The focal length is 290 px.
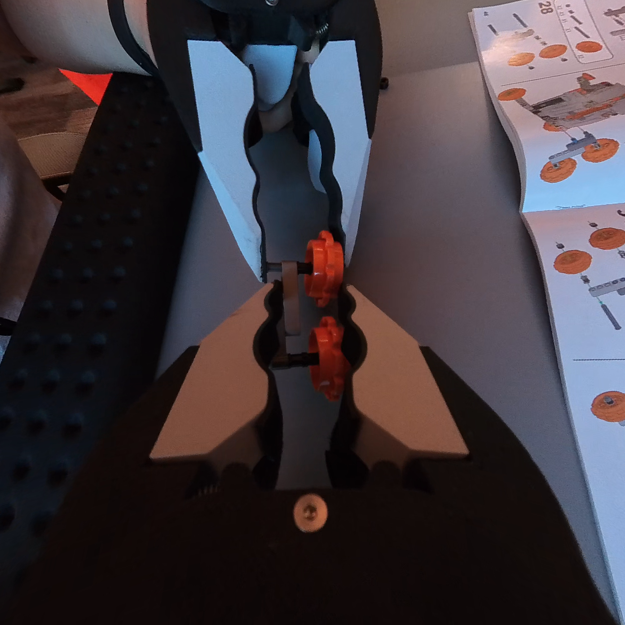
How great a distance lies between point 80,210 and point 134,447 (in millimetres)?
212

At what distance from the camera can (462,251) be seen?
0.163 m

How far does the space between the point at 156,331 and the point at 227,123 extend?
122 mm

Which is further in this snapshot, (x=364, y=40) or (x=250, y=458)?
(x=364, y=40)

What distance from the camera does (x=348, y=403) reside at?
7.5 cm

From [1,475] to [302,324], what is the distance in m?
0.174

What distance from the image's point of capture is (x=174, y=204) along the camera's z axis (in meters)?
0.201

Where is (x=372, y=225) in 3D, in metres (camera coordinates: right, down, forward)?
(0.038, -0.054, 0.180)

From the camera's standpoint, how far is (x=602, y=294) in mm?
137

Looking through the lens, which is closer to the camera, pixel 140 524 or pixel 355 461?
pixel 140 524

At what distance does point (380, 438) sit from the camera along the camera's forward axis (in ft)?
0.220

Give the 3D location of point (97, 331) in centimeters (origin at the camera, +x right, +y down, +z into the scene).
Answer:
(-12.5, 1.1, 17.0)

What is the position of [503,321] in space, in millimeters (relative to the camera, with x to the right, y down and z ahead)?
(98, 4, 148)

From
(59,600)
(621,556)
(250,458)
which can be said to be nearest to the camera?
(59,600)

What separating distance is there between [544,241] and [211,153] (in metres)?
0.169

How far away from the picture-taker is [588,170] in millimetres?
150

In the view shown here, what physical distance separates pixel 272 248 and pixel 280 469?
12.8 cm

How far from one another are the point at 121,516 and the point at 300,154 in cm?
21.9

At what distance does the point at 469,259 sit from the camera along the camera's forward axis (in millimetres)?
161

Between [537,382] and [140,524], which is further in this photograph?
[537,382]

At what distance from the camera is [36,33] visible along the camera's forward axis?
0.783 feet

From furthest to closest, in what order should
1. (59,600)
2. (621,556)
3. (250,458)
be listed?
(621,556) → (250,458) → (59,600)

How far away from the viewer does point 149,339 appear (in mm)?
174
